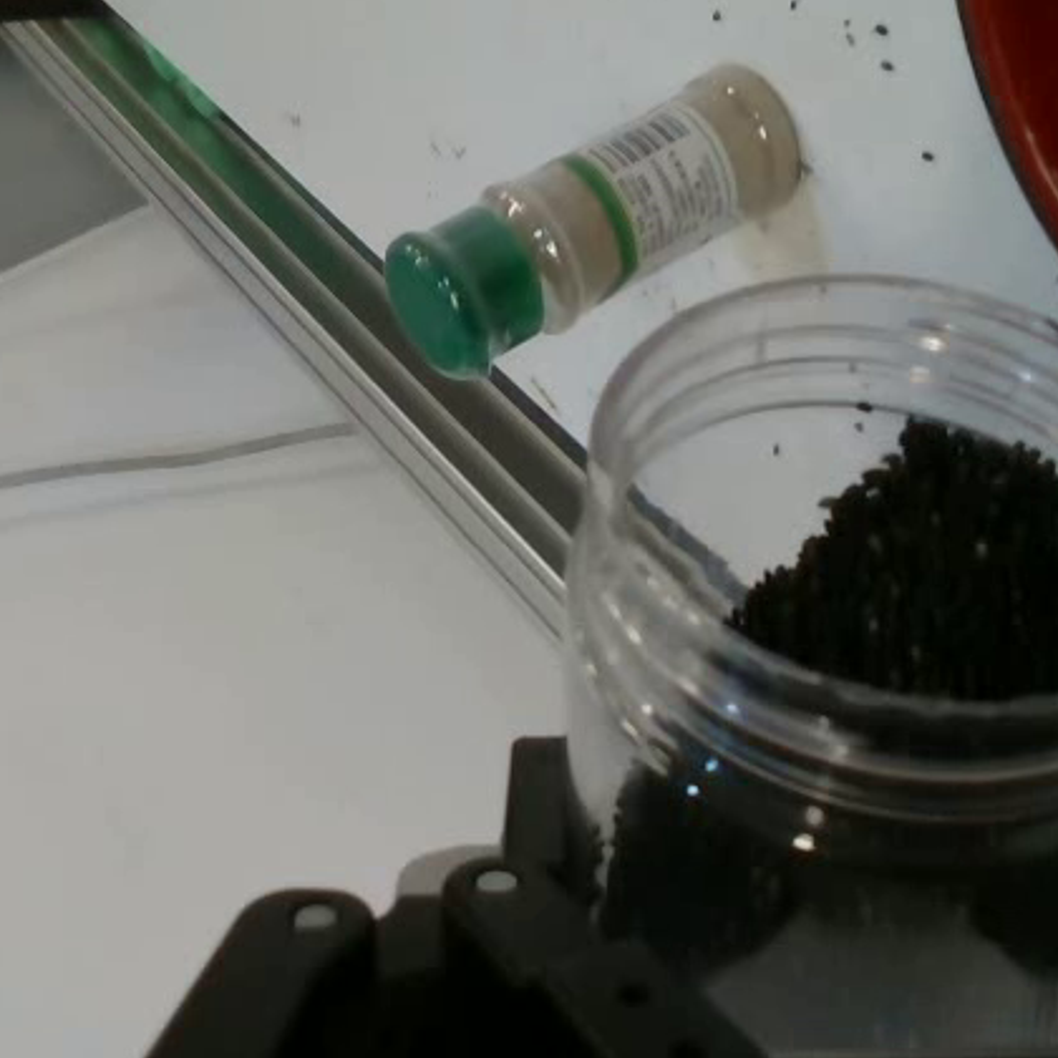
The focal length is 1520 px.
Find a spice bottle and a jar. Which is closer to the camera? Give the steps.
Spice bottle: at (552, 240), depth ≈ 35.5 cm
Jar: at (872, 870), depth ≈ 13.7 cm
Compare the depths: 13.7 < 35.5
Answer: jar
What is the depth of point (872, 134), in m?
0.36
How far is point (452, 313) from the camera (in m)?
0.35
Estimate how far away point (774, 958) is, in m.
0.14
